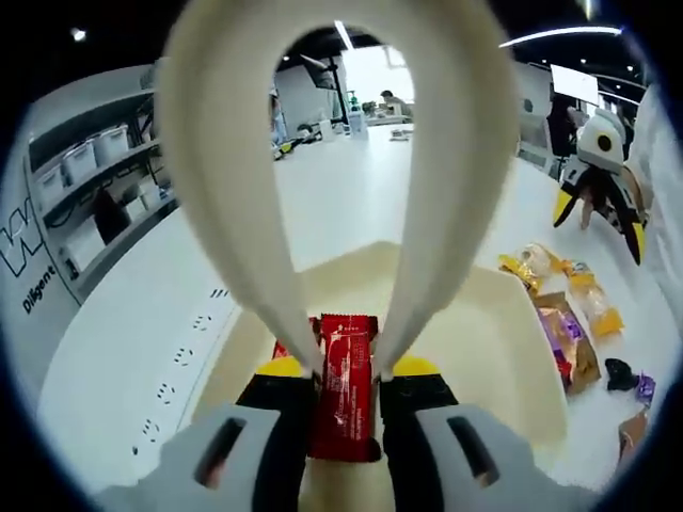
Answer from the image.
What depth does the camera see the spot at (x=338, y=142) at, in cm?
That's 95.9 cm.
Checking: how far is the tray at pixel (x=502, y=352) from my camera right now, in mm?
Close to 108 mm.
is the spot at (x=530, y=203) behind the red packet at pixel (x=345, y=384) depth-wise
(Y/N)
Y
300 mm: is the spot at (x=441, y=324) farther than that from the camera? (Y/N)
N
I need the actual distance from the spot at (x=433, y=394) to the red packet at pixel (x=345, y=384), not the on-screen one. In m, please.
That's roughly 0.048 m.
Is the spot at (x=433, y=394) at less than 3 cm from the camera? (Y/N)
N
